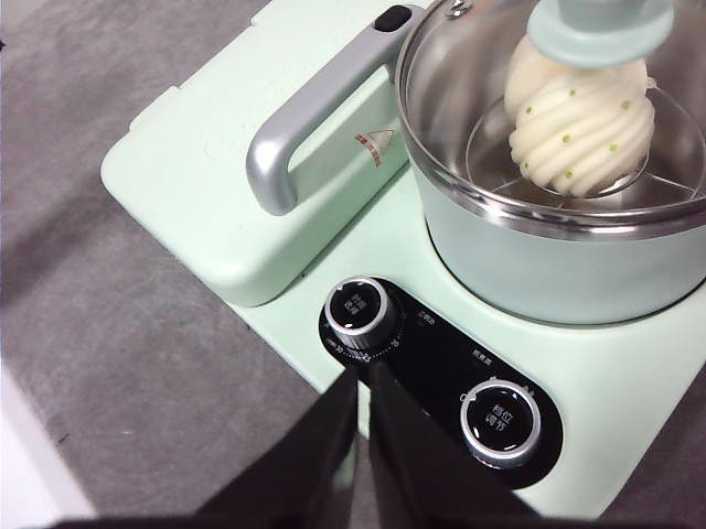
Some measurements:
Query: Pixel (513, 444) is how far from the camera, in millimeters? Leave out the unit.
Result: 204
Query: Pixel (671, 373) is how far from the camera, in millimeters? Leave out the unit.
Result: 220
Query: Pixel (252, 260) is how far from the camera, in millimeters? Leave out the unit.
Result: 267
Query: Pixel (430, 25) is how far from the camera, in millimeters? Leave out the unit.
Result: 232
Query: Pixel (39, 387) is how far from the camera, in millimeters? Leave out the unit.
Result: 367
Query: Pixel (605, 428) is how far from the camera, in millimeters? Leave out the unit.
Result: 216
